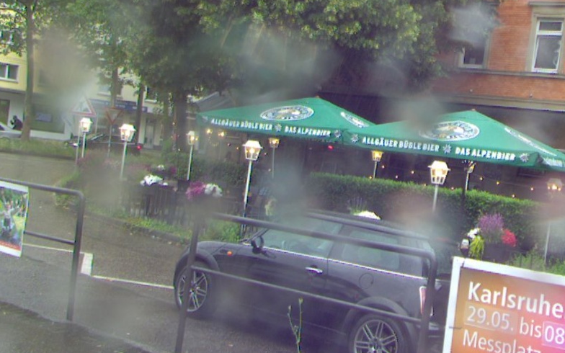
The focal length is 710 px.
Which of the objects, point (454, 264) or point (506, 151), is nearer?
point (454, 264)

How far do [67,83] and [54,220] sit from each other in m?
48.5

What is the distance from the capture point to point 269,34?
1821 cm

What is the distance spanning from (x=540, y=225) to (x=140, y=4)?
1415cm

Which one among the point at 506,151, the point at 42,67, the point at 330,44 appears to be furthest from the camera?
the point at 42,67

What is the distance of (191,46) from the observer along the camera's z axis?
72.0ft

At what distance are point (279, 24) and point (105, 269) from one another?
30.7 feet

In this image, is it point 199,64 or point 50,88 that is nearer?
point 199,64

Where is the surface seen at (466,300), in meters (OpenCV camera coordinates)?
(1.84, 1.19, 6.91)

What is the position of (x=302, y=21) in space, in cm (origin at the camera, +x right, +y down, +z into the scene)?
(54, -383, 1832)

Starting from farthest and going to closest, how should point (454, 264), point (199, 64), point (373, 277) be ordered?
point (199, 64) → point (454, 264) → point (373, 277)

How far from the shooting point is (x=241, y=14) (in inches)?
759

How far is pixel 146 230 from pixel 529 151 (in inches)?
330

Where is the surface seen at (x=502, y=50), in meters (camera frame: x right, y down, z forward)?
(8.11, -4.49, 25.46)

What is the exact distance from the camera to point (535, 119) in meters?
24.0

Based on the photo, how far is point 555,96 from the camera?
955 inches

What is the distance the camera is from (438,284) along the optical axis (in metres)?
6.46

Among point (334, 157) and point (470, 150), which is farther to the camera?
point (334, 157)

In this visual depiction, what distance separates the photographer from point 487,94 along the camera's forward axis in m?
25.7

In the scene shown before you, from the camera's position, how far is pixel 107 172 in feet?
60.3

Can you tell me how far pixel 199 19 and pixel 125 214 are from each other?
25.7ft

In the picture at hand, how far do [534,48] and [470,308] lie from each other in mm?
20098

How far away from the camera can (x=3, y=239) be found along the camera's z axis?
6.66m
